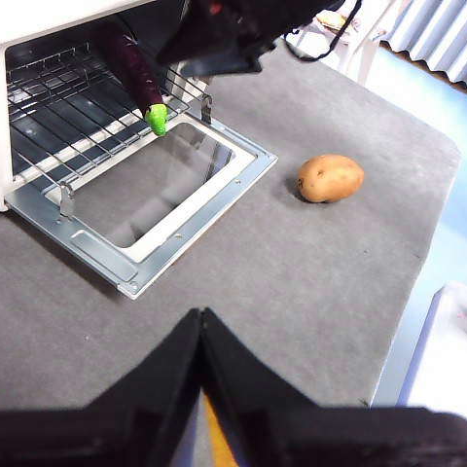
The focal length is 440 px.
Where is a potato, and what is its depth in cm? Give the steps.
Location: (330, 177)
Endpoints: (297, 178), (363, 178)
Size in pixels = 363 - 297 = 66 px
True size ≈ 8.8 cm
Depth = focal length * true size / size in pixels = 440 * 8.8 / 66 = 58.7 cm
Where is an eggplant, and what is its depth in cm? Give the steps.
Location: (113, 44)
Endpoints: (123, 85), (149, 65)
Size in pixels = sqrt((149 - 123)^2 + (85 - 65)^2) = 33 px
True size ≈ 3.5 cm
Depth = focal length * true size / size in pixels = 440 * 3.5 / 33 = 46.7 cm
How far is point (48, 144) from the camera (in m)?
0.504
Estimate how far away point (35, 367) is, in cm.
37.2
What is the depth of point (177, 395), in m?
0.086
